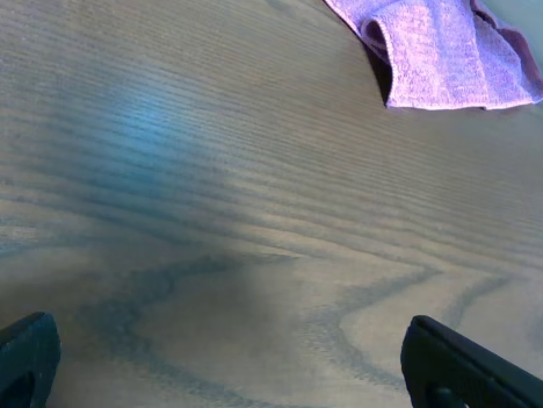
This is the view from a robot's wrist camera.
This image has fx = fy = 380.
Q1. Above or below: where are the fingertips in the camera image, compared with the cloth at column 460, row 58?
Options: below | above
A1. below

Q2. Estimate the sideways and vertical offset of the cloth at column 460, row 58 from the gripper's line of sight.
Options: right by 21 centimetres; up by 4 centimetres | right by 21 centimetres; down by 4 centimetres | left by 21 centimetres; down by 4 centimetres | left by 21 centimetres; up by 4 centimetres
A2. right by 21 centimetres; up by 4 centimetres

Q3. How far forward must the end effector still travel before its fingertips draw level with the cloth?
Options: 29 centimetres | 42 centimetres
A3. 29 centimetres

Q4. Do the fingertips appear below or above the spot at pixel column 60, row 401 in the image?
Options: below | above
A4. above

